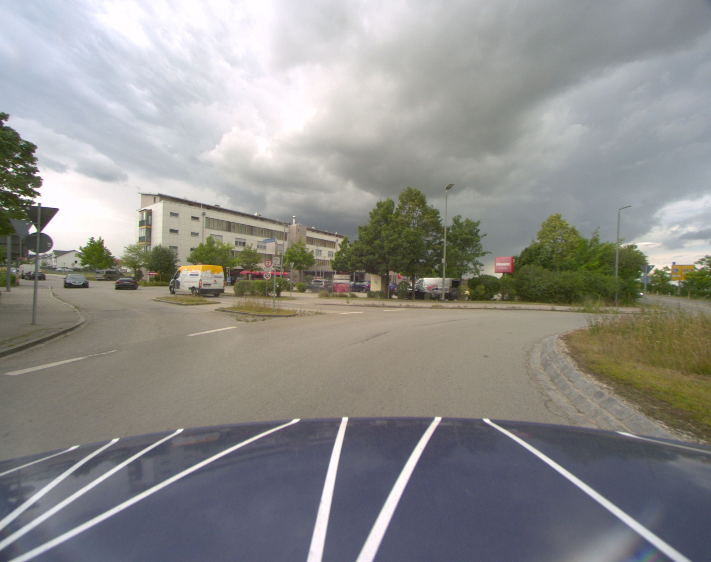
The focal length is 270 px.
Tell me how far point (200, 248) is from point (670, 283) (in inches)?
4292

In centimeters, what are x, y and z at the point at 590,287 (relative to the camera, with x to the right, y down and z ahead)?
(1878, 52, 2281)

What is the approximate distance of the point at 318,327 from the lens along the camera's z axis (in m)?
9.14

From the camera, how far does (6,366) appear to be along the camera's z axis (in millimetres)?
4822

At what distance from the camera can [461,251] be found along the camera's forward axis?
23222 mm

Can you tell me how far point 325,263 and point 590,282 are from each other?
202 ft

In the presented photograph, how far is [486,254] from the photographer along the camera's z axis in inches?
885

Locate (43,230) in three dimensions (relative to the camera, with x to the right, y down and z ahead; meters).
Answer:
(-8.92, -1.44, 7.49)

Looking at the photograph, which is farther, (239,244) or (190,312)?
(239,244)

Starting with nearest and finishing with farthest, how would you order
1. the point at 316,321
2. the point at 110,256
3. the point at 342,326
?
the point at 342,326
the point at 316,321
the point at 110,256

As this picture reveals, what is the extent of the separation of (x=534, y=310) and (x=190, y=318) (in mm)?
19354

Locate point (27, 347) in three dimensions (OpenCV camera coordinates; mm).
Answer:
(-7215, 1450, 5757)

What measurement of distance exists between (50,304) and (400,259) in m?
19.2

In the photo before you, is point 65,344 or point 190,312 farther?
point 190,312

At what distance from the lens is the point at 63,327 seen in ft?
26.9

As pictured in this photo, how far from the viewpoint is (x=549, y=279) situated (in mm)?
22165

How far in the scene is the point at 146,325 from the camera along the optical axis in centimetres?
907

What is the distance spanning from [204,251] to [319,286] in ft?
67.9

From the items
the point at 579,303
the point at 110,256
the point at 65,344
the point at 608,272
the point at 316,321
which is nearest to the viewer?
the point at 65,344

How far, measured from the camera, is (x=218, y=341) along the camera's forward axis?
7051mm

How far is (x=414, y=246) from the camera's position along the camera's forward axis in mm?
19544

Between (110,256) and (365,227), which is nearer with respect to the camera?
(365,227)

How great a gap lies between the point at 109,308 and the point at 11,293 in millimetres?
12062
